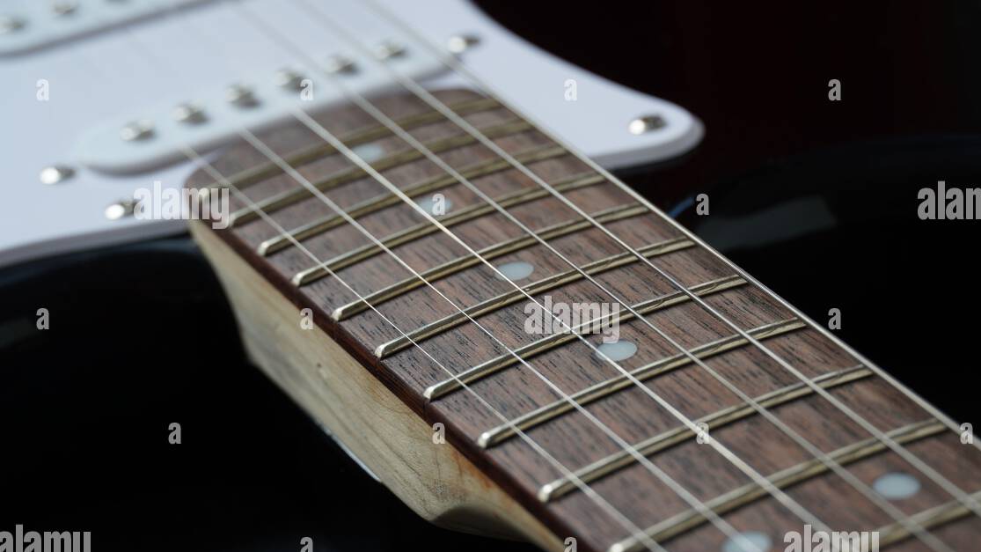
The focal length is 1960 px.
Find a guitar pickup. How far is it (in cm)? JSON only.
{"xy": [237, 112], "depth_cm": 40.8}
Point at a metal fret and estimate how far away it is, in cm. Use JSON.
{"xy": [887, 539], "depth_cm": 26.0}
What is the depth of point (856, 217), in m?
0.365
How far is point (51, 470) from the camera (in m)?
0.366
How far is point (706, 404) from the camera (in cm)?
28.6
